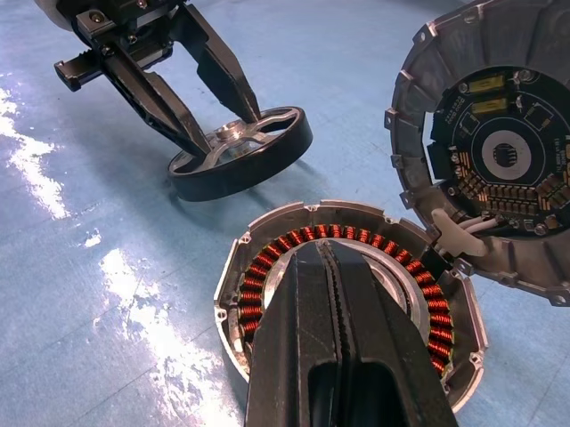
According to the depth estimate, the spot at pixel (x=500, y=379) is 14.2 cm from the camera.
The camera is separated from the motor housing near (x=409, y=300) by 13.7 cm.
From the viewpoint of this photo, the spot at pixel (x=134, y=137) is 25.0 cm away.
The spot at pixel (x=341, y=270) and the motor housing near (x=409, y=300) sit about 7.1 cm from each other.
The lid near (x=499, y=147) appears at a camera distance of 11.2 cm.
